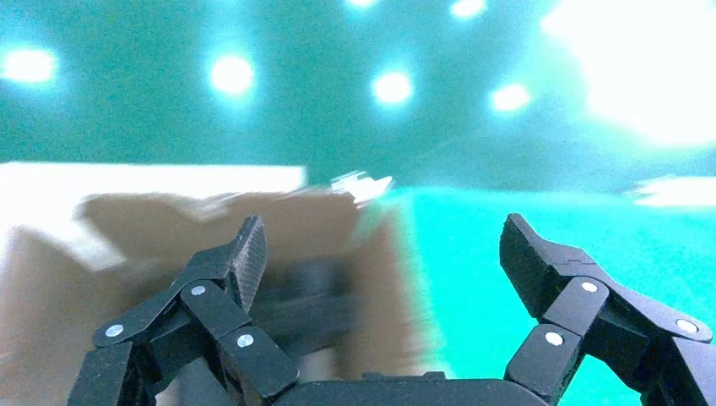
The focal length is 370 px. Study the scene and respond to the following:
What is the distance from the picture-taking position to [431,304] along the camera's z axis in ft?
1.654

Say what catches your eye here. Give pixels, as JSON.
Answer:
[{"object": "blurred carton", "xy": [169, 245]}]

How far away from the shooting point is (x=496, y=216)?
23.20 inches
